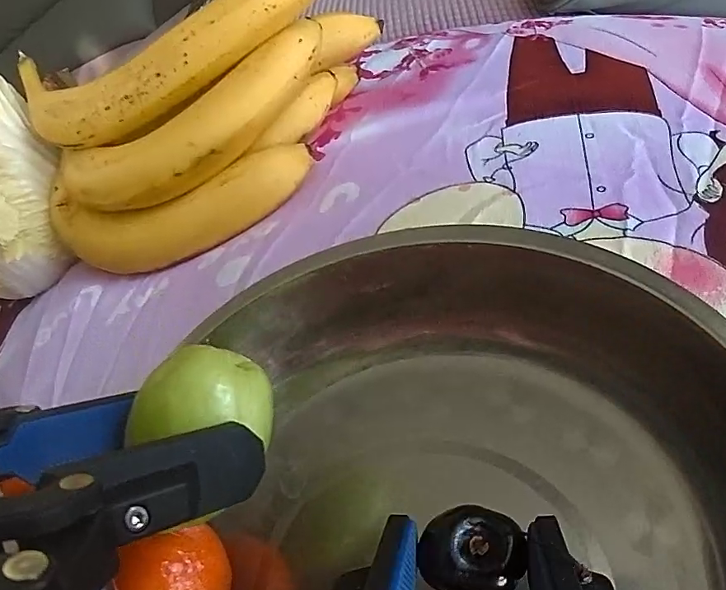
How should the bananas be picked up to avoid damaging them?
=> Support the bunch gently from beneath and avoid squeezing the fruit, as it bruises easily.
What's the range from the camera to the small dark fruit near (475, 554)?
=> Approx. 10.3cm.
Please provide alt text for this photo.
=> Gripper jaws hold produce at a metal basin, with a bunch of bananas lying on a patterned pink cloth behind it.
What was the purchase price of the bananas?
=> The photo cannot tell.
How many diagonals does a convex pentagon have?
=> A convex pentagon has five diagonals.
